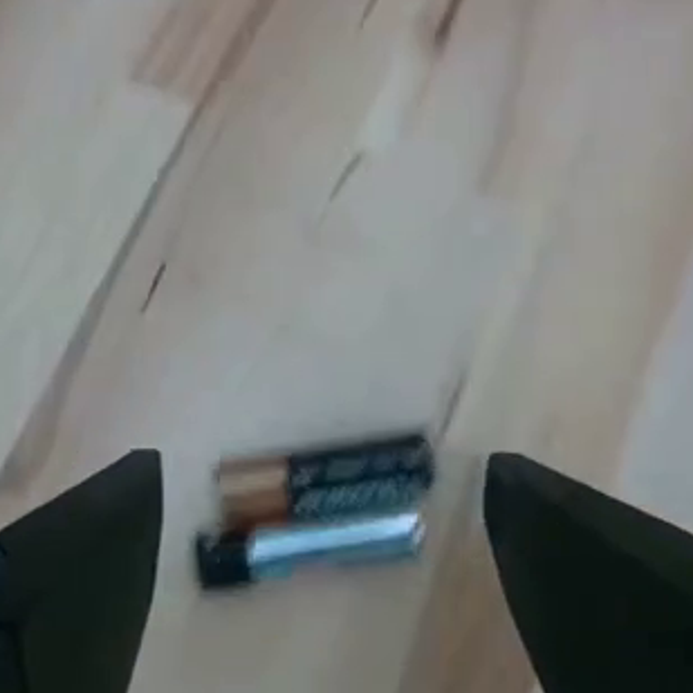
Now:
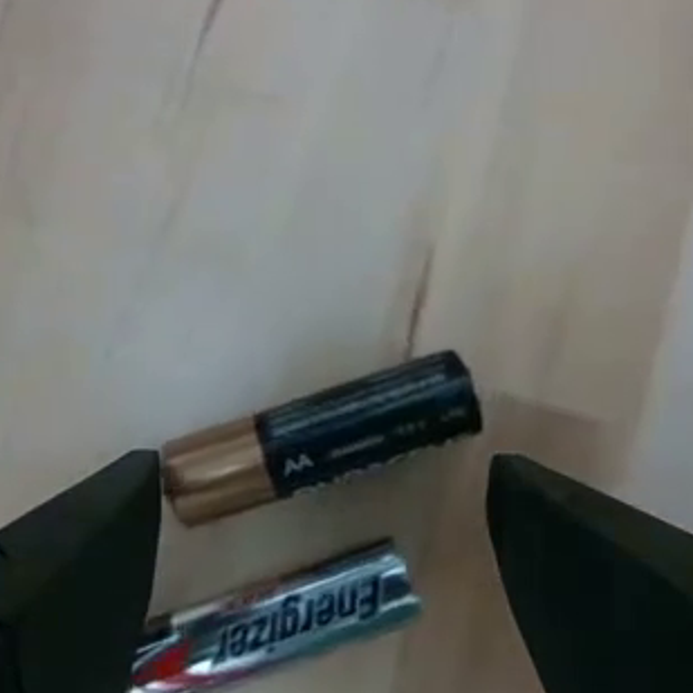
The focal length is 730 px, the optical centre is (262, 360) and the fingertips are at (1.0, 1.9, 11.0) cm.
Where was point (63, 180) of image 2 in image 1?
[223, 274]
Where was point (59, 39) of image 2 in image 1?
[236, 182]
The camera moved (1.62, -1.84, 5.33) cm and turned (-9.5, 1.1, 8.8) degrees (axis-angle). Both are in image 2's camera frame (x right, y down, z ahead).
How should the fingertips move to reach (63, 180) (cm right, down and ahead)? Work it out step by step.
Match in image 1: (223, 274)
Lens distortion: small
With the camera's turn undone = (223, 274) rotated by (9.5, -1.1, -8.8) degrees = (185, 156)
Disparity in x = 185 - 63 = 122 px
Pixels from centre = 185 - 262 = -77 px
Depth = (focal length * move right - pixels from centre * move ahead) / disparity = (730 * 1.62 - (-77) * 5.33) / 122 = (1182.6 - (-410.41)) / 122 = 1593.01 / 122 = 13.1 cm
Right of the camera = (x - centre x) * depth / focal length = (63 - 262) * 13.1 / 730 = -3.6 cm
Down from the camera = (y - centre y) * depth / focal length = (180 - 360) * 13.1 / 730 = -3.2 cm
From the fingertips = (right, down, depth) - fingertips = (-3.6, -3.2, 13.1) - (1.0, 1.9, 11.0) = (-4.6, -5.1, 2.1) cm
Between the fingers? no
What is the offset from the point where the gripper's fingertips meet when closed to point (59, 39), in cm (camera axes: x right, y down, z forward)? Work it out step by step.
Match in image 1: (236, 182)
Lens distortion: small
With the camera's turn undone = (236, 182) rotated by (9.5, -1.1, -8.8) degrees = (182, 55)
Disparity in x = 182 - 59 = 123 px
Pixels from centre = 182 - 262 = -80 px
Depth = (focal length * move right - pixels from centre * move ahead) / disparity = (730 * 1.62 - (-80) * 5.33) / 123 = (1182.6 - (-426.4)) / 123 = 1609 / 123 = 13.1 cm
Right of the camera = (x - centre x) * depth / focal length = (59 - 262) * 13.1 / 730 = -3.6 cm
Down from the camera = (y - centre y) * depth / focal length = (39 - 360) * 13.1 / 730 = -5.8 cm
From the fingertips = (right, down, depth) - fingertips = (-3.6, -5.8, 13.1) - (1.0, 1.9, 11.0) = (-4.6, -7.7, 2.1) cm
Between the fingers? no
